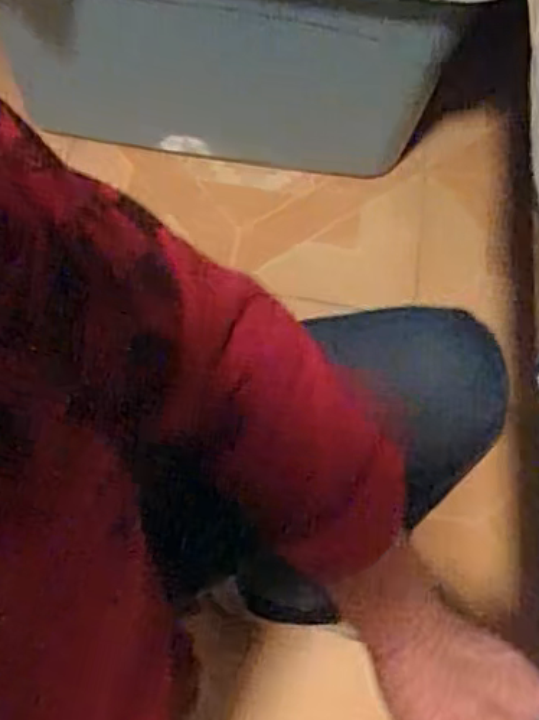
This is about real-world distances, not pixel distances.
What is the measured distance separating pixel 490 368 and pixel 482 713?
0.185 m

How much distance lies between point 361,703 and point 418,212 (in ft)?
2.011

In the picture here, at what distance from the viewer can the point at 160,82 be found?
104.7 cm

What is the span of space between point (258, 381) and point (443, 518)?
0.618 metres

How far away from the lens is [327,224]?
3.722 feet

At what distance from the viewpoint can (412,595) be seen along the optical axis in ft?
1.578

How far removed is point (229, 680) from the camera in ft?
2.731

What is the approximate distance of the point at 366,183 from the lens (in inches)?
43.60

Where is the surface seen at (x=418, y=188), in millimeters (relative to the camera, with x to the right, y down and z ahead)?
(206, -237, 1099)

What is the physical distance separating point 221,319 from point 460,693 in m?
0.245

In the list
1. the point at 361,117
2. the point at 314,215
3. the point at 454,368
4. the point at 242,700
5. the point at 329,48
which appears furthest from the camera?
the point at 314,215

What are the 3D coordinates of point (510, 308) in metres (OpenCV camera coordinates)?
(0.319, -0.071, 1.074)

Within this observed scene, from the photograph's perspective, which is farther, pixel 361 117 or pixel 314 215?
pixel 314 215

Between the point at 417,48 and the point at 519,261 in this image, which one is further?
the point at 519,261

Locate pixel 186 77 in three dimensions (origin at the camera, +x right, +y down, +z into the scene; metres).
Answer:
(-0.109, -0.372, 1.027)

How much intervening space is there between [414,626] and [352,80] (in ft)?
2.308

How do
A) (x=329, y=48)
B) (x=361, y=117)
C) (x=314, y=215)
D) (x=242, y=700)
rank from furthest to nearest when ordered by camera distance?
(x=314, y=215) → (x=361, y=117) → (x=329, y=48) → (x=242, y=700)

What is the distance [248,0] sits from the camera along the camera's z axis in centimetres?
79.7

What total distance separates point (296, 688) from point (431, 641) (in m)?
0.405

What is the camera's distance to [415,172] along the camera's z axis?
110.1 centimetres

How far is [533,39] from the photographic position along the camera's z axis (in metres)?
0.670

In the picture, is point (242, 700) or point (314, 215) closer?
point (242, 700)

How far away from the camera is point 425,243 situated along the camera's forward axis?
1107 mm
